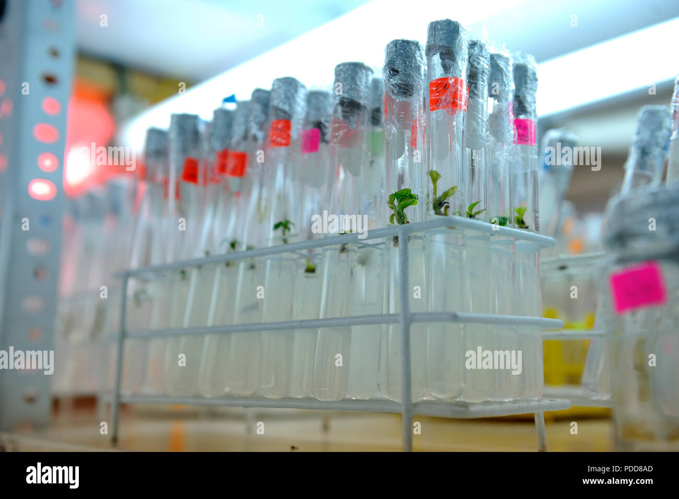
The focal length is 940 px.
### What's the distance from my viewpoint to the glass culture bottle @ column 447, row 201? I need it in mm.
519

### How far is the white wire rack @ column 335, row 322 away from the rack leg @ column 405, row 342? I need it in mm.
53

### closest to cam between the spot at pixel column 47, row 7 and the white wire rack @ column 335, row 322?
white wire rack @ column 335, row 322

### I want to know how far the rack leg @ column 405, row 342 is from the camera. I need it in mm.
491

